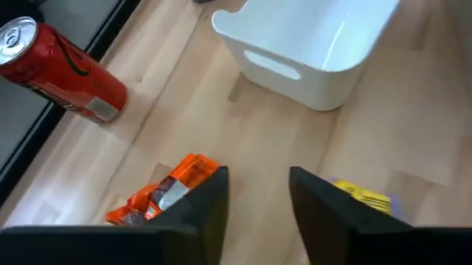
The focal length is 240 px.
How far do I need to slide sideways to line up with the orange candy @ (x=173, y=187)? left by 7.0cm
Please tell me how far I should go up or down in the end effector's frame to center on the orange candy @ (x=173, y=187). down by 6.5cm
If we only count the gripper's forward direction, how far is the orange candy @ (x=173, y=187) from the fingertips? 9.4cm
